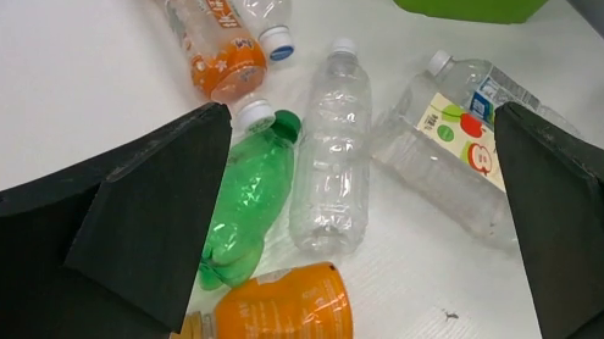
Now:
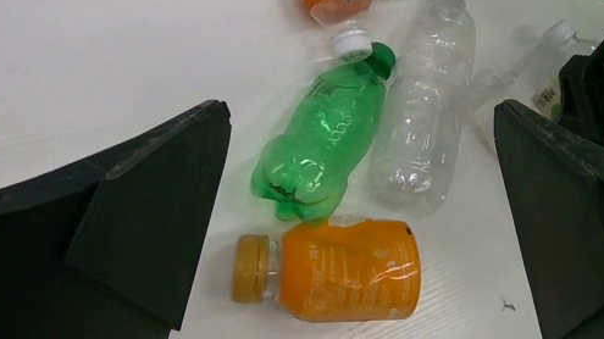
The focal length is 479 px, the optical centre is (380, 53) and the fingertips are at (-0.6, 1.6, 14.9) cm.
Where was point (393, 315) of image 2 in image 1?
out of view
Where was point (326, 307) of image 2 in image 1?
out of view
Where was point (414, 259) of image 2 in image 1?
[341, 291]
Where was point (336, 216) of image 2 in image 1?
[264, 274]
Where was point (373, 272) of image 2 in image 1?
[304, 313]
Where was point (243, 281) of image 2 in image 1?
out of view
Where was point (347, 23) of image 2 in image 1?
[246, 98]
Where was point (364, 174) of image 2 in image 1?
[285, 229]
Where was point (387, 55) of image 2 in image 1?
[291, 119]
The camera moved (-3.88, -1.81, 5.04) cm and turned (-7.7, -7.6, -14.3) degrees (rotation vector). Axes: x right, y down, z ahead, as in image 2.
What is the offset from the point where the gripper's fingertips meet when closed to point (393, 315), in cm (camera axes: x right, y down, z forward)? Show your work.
In image 1: out of view, so can't triangulate
Estimated depth ≈ 30.2 cm
Right of the camera ≈ 0.8 cm
Down from the camera ≈ 16.7 cm
From the fingertips = (right, down, depth) - fingertips = (0.8, 16.7, 30.2) - (-0.6, 1.6, 14.9) = (1.4, 15.1, 15.3) cm
If I closed now, would that point be between the fingertips? no
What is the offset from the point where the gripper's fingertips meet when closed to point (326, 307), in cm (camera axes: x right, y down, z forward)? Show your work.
In image 1: out of view, so can't triangulate
Estimated depth ≈ 28.8 cm
Right of the camera = (x - centre x) * depth / focal length = (326 - 380) * 28.8 / 479 = -3.2 cm
Down from the camera = (y - centre y) * depth / focal length = (307 - 53) * 28.8 / 479 = 15.3 cm
From the fingertips = (right, down, depth) - fingertips = (-3.2, 15.3, 28.8) - (-0.6, 1.6, 14.9) = (-2.6, 13.7, 13.9) cm
If I closed now, would that point be between the fingertips? no
